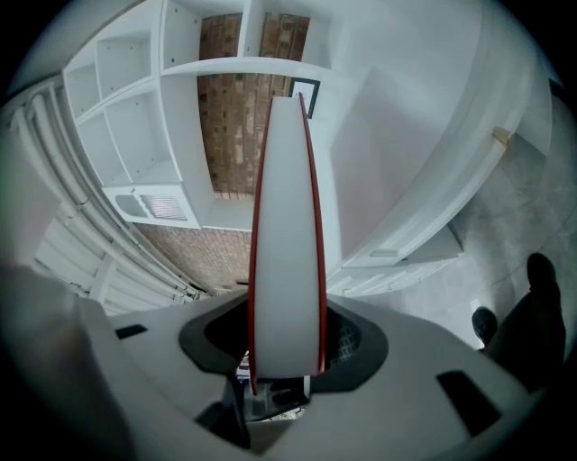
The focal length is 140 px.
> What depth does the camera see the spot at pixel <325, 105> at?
The spot at pixel <325, 105> sits about 31.0 centimetres away.
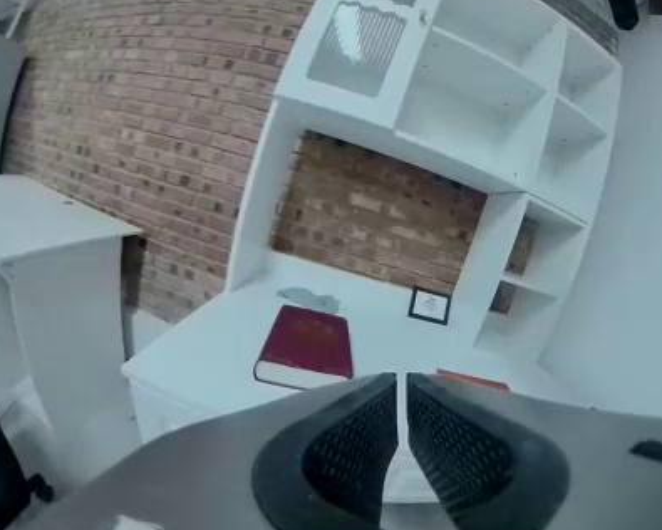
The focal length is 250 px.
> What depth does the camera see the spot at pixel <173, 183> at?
The spot at pixel <173, 183> sits about 93.8 centimetres away.
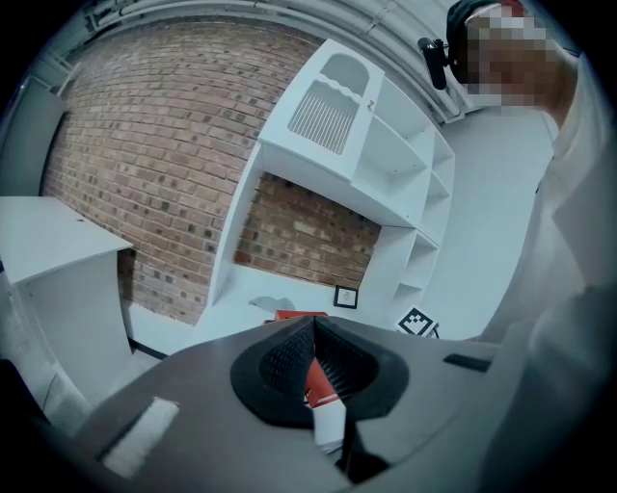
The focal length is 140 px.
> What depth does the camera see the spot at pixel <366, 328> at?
The spot at pixel <366, 328> sits about 8.4 centimetres away.
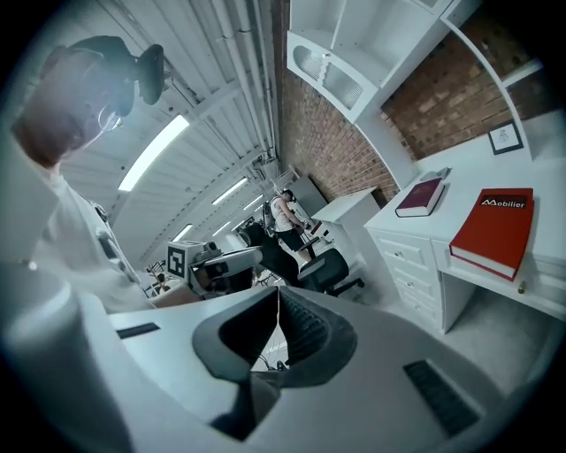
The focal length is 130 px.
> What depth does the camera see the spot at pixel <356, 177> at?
The spot at pixel <356, 177> sits about 139.9 centimetres away.
